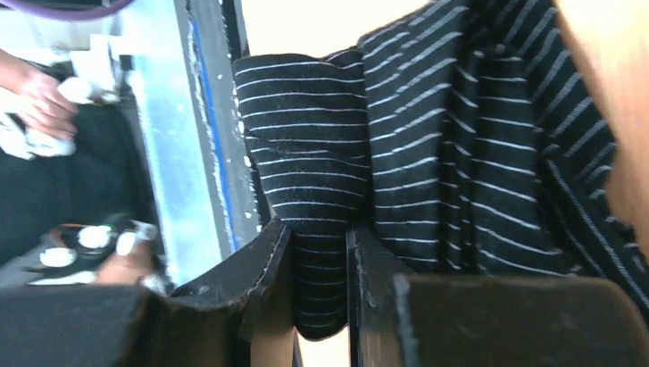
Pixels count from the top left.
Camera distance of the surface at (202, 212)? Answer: around 16.5 inches
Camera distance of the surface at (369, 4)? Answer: around 5.2 inches
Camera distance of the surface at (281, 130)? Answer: around 4.5 inches
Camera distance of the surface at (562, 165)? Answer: around 3.1 inches
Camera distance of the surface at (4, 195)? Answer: around 32.6 inches
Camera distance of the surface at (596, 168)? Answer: around 3.0 inches
